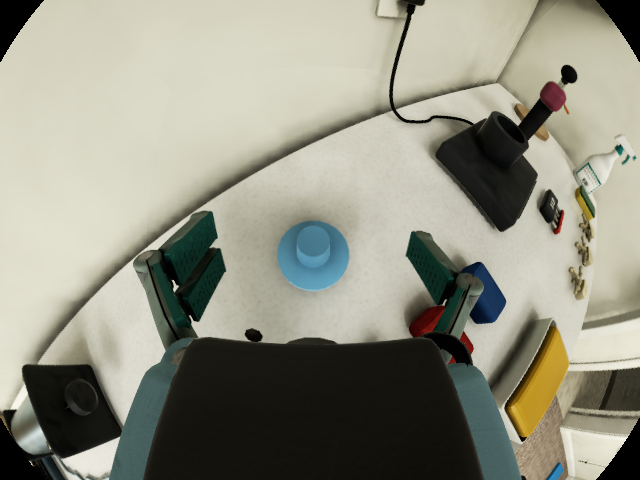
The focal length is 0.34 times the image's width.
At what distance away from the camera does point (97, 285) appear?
0.220 metres

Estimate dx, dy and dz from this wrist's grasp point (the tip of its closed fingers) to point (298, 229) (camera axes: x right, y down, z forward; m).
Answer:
(-0.017, -0.012, 0.078)

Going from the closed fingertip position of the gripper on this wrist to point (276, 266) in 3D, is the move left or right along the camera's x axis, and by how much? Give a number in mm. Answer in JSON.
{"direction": "left", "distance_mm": 44}

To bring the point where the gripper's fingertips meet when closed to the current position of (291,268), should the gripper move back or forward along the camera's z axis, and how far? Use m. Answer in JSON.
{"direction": "forward", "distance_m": 0.063}

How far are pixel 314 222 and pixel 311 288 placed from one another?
6.4cm

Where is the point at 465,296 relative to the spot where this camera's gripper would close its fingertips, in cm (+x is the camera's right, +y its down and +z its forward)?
(6.6, 2.2, -5.5)

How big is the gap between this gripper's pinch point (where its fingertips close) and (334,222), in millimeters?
127

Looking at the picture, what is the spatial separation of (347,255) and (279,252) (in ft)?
0.208

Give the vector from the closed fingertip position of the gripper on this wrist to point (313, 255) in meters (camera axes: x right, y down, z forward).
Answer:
(-0.001, 0.010, 0.036)

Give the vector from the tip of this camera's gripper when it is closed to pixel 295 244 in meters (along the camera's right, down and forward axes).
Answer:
(-0.019, 0.002, 0.069)

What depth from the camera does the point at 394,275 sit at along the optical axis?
23.6 cm

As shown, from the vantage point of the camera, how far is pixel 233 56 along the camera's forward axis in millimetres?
142

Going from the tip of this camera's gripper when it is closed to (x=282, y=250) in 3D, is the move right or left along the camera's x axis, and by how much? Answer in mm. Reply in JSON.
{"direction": "left", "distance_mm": 31}

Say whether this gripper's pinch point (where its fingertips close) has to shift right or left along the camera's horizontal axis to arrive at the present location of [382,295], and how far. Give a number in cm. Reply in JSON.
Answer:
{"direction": "right", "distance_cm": 7.2}

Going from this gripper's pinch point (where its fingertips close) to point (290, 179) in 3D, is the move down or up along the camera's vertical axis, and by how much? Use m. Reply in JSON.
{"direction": "up", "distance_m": 0.080}

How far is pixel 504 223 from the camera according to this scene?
0.233 meters

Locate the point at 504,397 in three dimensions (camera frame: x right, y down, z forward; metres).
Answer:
(0.221, 0.189, 0.148)

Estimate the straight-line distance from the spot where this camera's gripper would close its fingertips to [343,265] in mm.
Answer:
75

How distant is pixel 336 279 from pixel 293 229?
2.47 inches

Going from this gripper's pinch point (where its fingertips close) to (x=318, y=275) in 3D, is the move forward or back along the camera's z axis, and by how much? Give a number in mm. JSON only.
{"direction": "forward", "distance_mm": 61}
